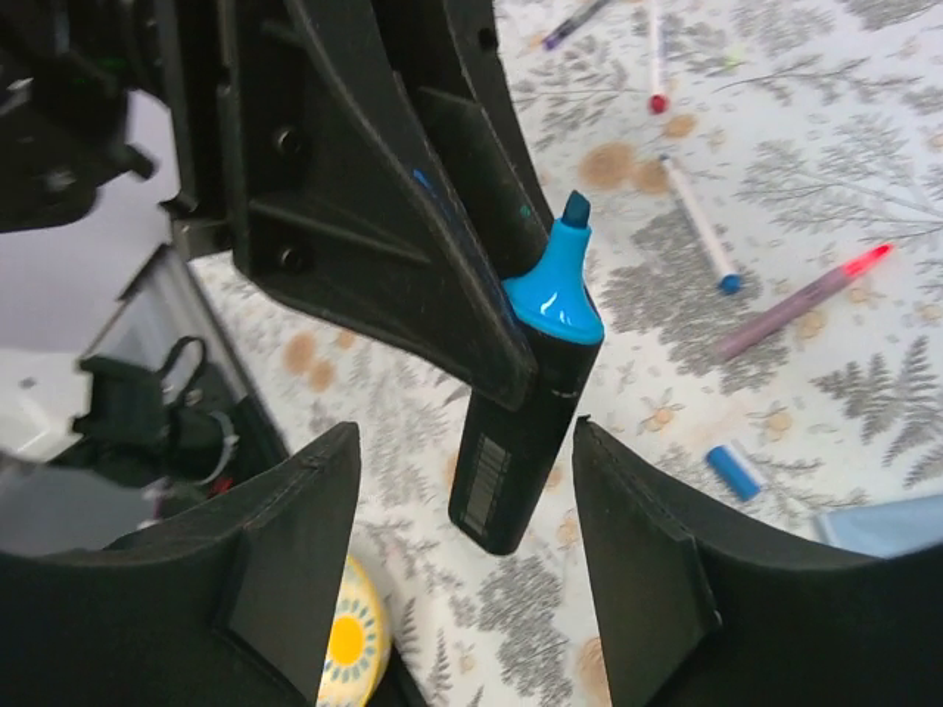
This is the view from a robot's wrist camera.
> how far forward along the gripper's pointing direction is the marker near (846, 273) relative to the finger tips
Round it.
~15 cm
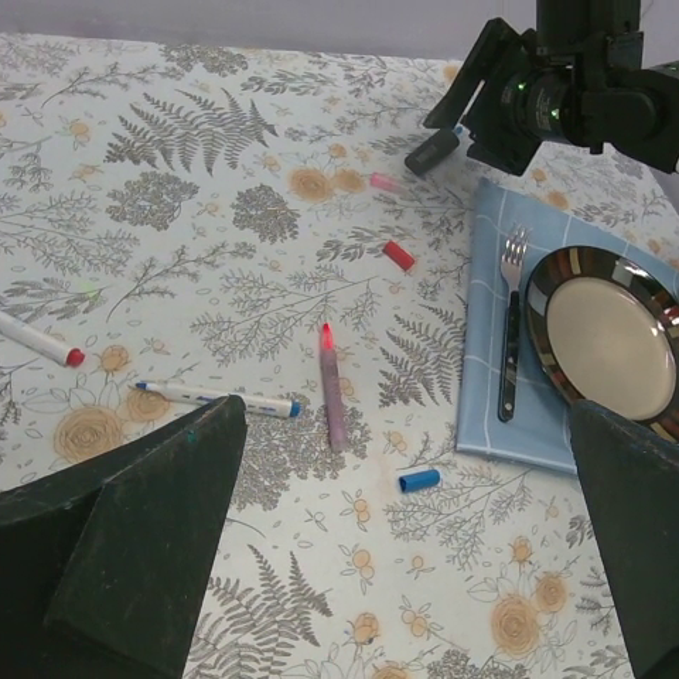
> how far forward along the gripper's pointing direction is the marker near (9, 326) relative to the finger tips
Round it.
~15 cm
